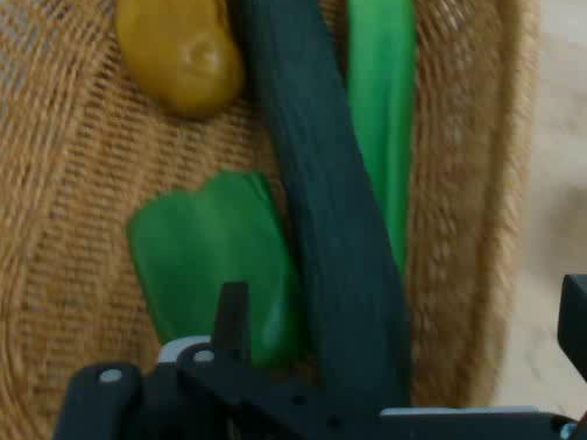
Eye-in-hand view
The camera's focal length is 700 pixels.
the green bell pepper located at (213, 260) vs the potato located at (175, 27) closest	the green bell pepper
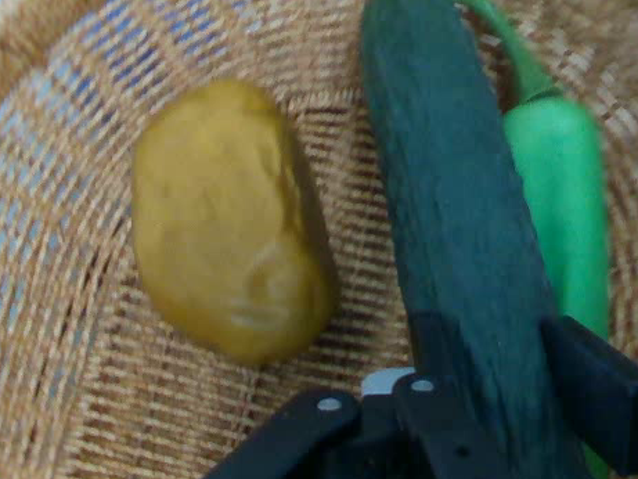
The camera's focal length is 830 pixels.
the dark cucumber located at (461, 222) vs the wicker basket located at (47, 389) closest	the dark cucumber
